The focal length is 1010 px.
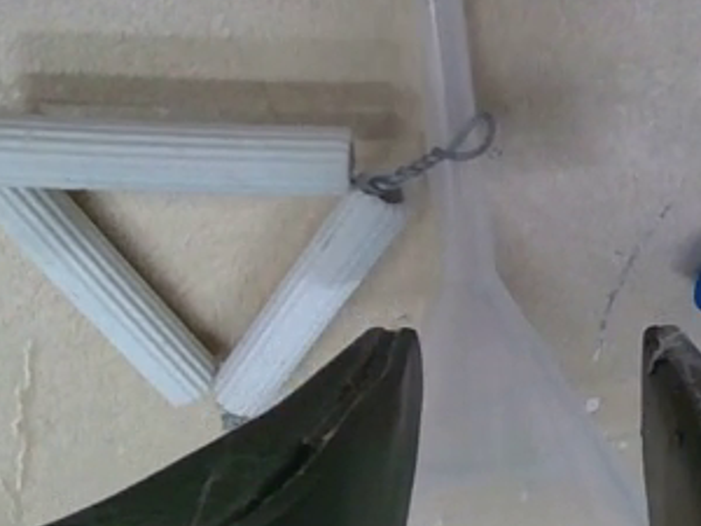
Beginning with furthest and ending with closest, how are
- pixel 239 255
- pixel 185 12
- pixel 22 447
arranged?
pixel 22 447 > pixel 239 255 > pixel 185 12

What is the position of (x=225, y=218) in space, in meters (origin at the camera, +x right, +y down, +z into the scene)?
(-0.020, -0.008, 0.180)

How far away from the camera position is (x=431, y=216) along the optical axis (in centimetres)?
17.7

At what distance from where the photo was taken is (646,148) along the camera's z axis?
0.550 ft

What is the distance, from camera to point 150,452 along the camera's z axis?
0.209 meters

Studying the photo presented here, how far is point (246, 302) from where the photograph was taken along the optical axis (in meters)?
0.190

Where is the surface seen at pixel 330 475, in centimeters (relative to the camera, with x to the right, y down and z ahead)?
(-0.1, 1.9, 9.6)

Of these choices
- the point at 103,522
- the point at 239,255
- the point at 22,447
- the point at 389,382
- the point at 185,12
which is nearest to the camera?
the point at 103,522

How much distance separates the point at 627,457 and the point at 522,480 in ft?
0.074

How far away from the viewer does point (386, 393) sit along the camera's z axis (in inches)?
4.75

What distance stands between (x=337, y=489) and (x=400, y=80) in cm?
8.3

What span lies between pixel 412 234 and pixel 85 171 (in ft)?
0.175

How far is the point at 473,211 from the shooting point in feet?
0.579

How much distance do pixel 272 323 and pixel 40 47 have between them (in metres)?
0.057

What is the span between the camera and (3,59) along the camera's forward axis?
0.166 m

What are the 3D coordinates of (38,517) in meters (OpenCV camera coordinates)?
(-0.059, 0.049, 0.220)

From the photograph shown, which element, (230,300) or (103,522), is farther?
(230,300)

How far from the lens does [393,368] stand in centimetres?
12.5

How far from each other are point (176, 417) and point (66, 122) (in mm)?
63

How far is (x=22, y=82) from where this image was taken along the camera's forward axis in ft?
0.552

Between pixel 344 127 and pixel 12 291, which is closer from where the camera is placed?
pixel 344 127

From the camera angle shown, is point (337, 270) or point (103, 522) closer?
point (103, 522)

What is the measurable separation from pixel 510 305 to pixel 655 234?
0.098 ft
